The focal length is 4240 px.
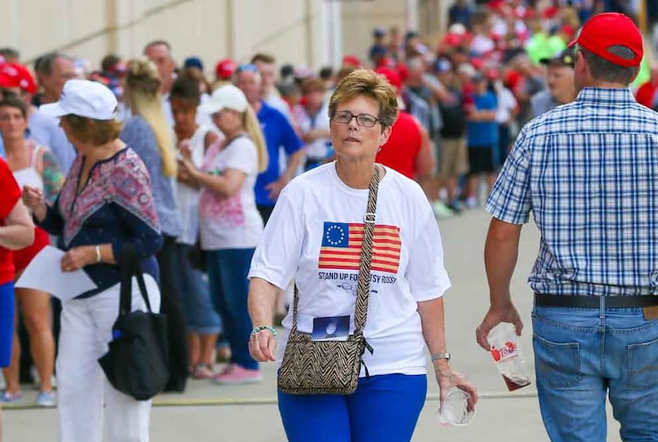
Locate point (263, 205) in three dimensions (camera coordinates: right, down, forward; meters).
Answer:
(-0.45, -0.10, 29.12)

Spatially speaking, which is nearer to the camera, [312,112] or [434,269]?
[434,269]

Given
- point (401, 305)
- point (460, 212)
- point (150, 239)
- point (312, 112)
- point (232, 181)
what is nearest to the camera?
point (401, 305)

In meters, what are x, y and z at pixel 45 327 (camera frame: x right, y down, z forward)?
(-1.58, 0.59, 23.55)

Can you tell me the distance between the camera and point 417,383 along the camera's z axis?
1299cm

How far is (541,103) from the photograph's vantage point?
1274 inches

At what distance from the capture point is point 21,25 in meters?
40.3

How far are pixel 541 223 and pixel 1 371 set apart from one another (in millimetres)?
13274

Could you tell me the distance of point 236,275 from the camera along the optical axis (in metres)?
26.1

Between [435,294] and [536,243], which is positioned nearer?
[435,294]

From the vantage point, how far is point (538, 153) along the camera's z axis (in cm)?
1310

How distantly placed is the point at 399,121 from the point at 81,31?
19136mm

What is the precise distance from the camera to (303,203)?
508 inches

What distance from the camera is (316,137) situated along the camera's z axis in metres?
35.9

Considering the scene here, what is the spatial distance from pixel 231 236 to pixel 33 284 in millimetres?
7748

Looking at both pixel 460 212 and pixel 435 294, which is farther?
pixel 460 212

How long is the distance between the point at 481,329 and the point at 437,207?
3768cm

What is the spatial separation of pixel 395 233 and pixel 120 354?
502 centimetres

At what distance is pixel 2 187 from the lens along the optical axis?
57.7ft

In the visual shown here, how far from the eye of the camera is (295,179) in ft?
43.0

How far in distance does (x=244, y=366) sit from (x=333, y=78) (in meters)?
19.4

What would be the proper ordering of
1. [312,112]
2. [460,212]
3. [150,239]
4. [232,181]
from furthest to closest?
[460,212], [312,112], [232,181], [150,239]

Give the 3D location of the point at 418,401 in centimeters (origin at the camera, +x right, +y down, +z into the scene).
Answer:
(27, 55, 1298)
